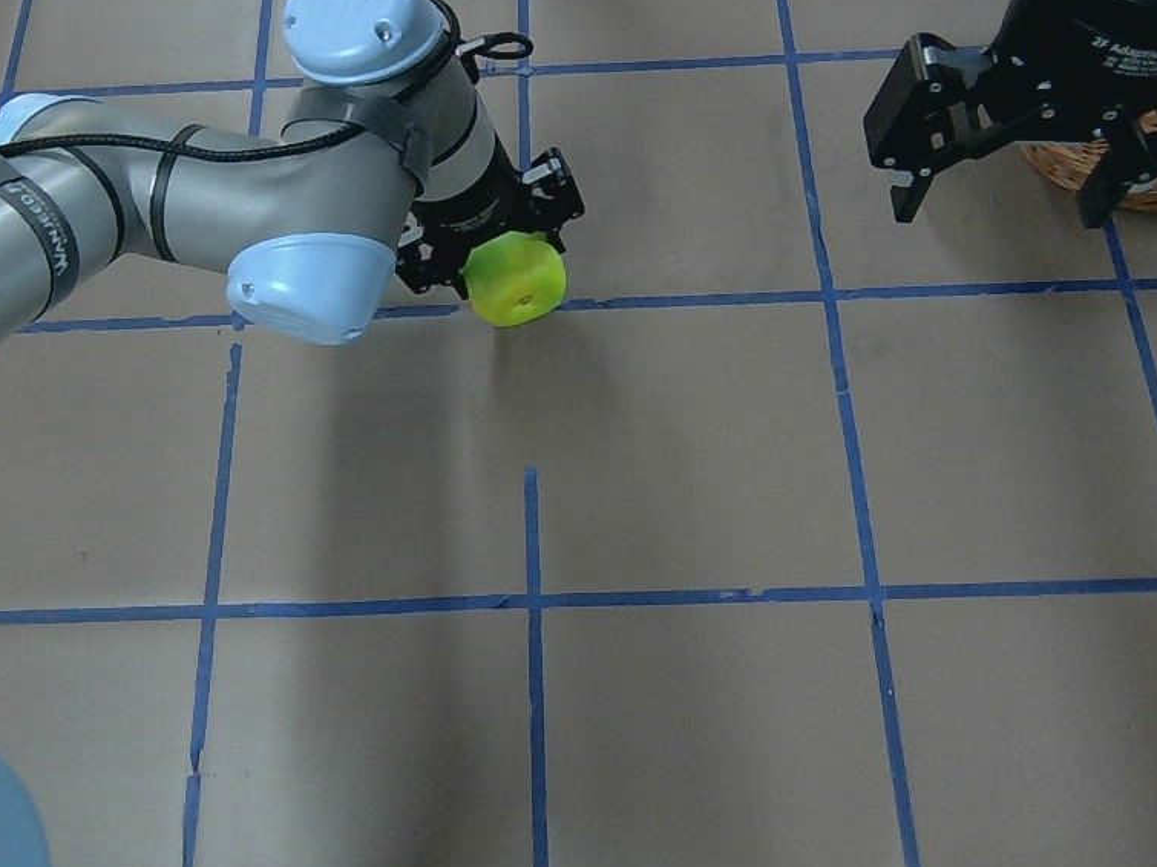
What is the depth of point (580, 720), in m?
0.75
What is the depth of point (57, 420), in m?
0.86
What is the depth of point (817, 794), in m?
0.72
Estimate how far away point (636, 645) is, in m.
0.77
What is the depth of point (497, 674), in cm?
76.6
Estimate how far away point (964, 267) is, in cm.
87.4
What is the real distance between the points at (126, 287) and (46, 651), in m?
0.30
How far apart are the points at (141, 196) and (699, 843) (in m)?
0.55
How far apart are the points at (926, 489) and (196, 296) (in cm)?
60.4
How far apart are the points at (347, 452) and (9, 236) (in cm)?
41.5
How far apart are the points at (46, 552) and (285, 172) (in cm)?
45.2
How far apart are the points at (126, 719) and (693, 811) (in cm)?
40.4
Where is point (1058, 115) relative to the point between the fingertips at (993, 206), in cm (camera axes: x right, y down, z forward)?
-1.2, -2.8, -8.6
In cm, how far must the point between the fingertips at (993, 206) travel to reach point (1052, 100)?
9.4
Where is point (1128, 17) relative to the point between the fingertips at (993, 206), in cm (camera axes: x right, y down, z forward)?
-2.1, -5.1, -15.2
